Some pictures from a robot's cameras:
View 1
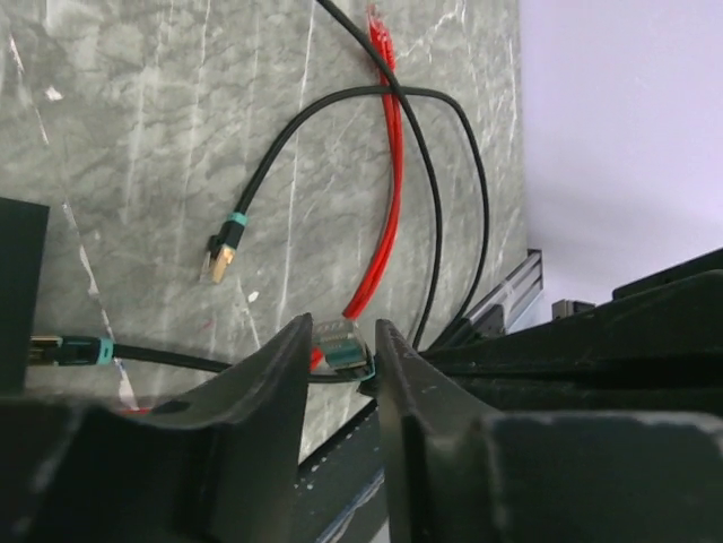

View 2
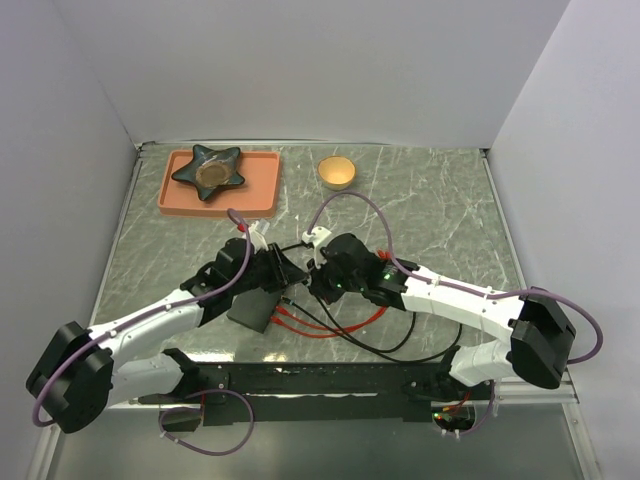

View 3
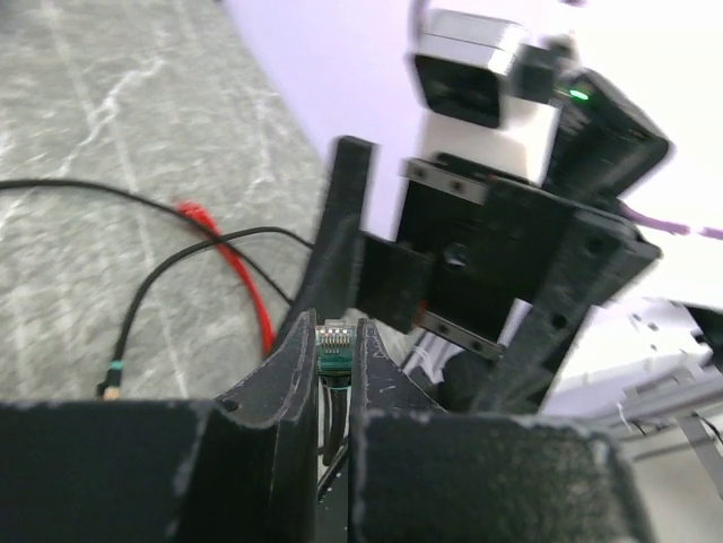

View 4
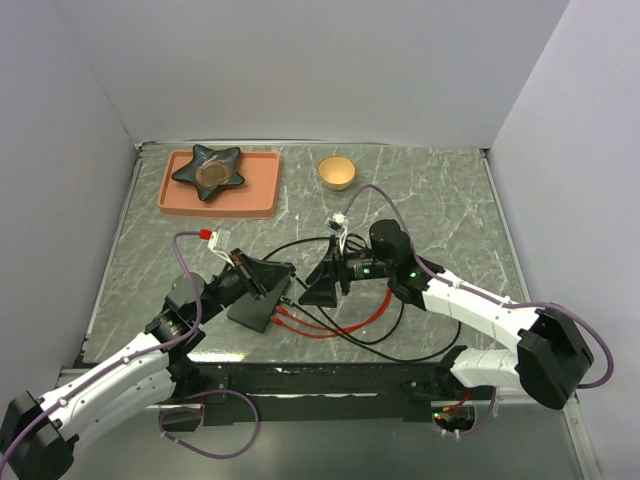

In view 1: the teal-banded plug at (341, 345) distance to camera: 5.2 inches
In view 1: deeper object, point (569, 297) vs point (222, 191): point (569, 297)
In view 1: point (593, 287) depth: 27.4 inches
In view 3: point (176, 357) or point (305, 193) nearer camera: point (176, 357)
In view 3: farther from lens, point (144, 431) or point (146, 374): point (146, 374)
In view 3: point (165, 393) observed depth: 13.5 inches
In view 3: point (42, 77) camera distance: 15.9 inches
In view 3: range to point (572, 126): 8.8 inches
